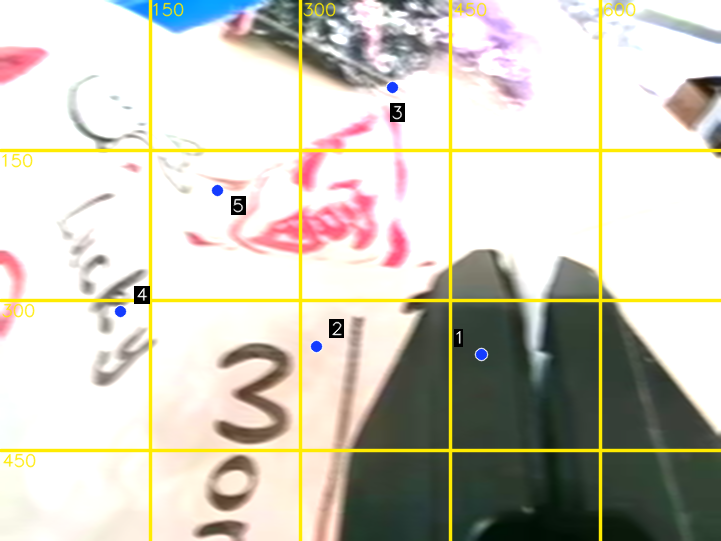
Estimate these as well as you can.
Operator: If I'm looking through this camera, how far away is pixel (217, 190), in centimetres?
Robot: Approx. 13.3 centimetres
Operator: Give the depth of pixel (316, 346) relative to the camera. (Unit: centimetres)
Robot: Approx. 11.2 centimetres
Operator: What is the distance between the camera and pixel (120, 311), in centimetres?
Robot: Approx. 11.9 centimetres
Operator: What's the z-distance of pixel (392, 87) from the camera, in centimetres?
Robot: Approx. 45.4 centimetres
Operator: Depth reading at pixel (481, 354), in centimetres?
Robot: Approx. 7.4 centimetres
